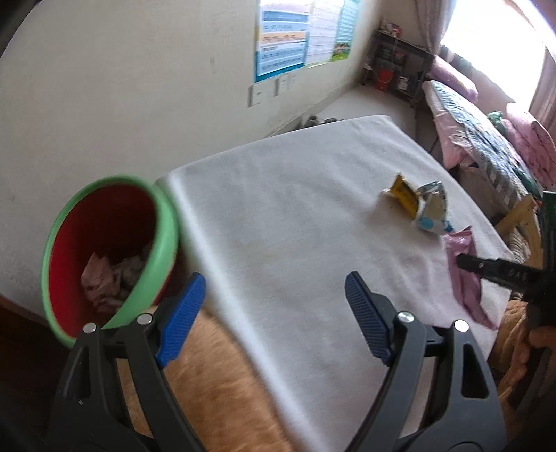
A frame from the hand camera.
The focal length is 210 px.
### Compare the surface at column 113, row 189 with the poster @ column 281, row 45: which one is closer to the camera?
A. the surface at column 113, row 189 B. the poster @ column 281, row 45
A

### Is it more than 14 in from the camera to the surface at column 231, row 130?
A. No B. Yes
B

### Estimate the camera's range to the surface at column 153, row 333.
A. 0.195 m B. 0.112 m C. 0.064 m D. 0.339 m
C

